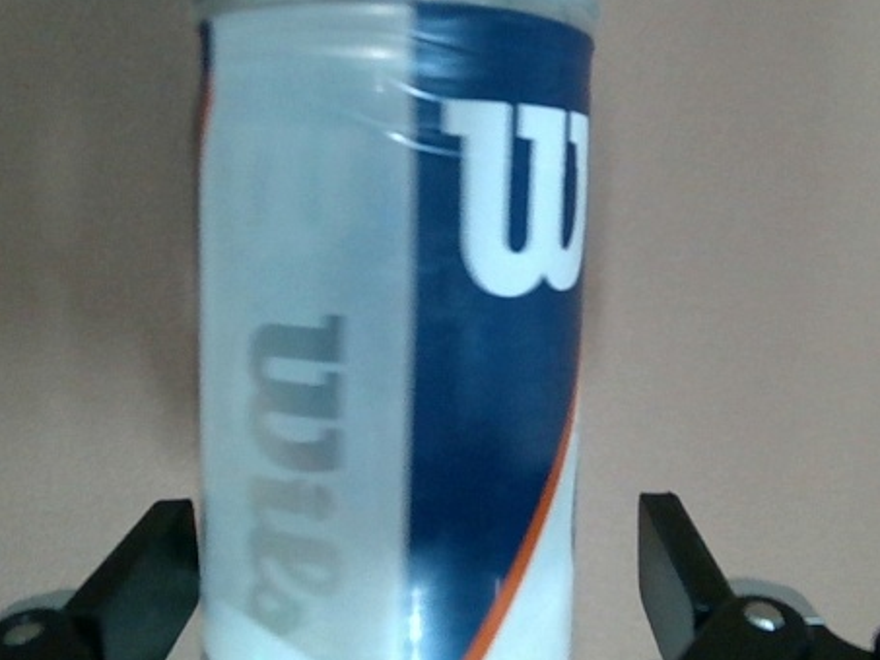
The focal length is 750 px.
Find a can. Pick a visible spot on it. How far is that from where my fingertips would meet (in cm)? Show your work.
Where the fingertips would meet: pixel (419, 515), depth ~ 16.4 cm
Can: pixel (397, 336), depth ~ 10.9 cm
Ahead = object depth - fingertip depth = 10.9 - 16.4 = -5.5 cm
Right of the fingertips ~ 0.0 cm
Down from the fingertips ~ -4.6 cm
Total distance = sqrt(ahead**2 + right**2 + down**2) = sqrt((-5.5)**2 + 0.0**2 + (-4.6)**2) = 7.2 cm
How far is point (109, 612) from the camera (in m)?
0.115
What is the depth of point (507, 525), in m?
0.115
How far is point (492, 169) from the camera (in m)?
0.110
